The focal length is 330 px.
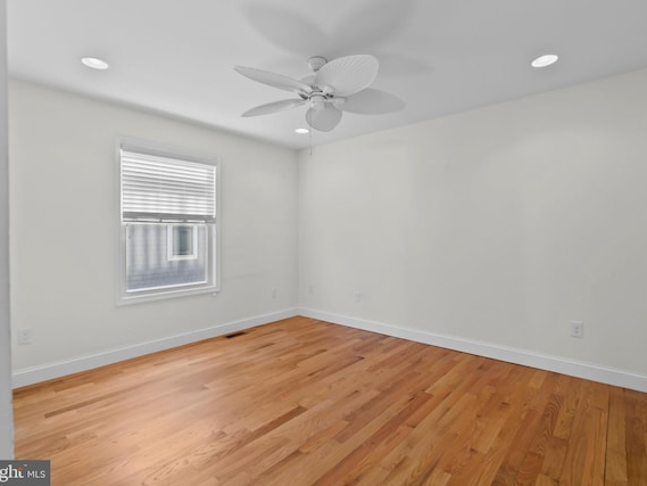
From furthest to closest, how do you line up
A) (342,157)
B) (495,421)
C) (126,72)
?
(342,157) → (126,72) → (495,421)

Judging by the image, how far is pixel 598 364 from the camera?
2.68 metres

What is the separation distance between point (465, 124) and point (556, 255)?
5.11 feet

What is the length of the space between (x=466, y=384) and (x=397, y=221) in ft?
6.32

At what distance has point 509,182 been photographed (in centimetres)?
313

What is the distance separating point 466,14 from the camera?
1.92 metres

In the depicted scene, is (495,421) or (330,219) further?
(330,219)

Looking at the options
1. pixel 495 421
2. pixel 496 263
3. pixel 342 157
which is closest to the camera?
pixel 495 421

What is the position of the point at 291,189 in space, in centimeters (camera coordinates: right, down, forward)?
(-47, -80, 499)

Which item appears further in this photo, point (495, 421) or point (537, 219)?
point (537, 219)

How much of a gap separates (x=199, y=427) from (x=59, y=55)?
8.85 feet

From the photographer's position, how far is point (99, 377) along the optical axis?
2941 millimetres

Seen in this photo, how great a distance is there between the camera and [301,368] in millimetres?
3070

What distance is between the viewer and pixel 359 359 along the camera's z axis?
3272mm

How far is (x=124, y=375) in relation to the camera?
298 cm

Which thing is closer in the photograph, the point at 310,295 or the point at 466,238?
the point at 466,238

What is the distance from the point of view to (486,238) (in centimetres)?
329

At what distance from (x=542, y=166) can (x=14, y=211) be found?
14.7 ft

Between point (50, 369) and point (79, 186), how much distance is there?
5.21 feet

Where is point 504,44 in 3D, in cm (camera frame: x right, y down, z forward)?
(122, -133, 220)

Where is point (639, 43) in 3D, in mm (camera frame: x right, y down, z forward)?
(2116, -1331, 2151)

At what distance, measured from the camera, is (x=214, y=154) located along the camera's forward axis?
160 inches

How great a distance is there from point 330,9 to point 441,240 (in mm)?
2481
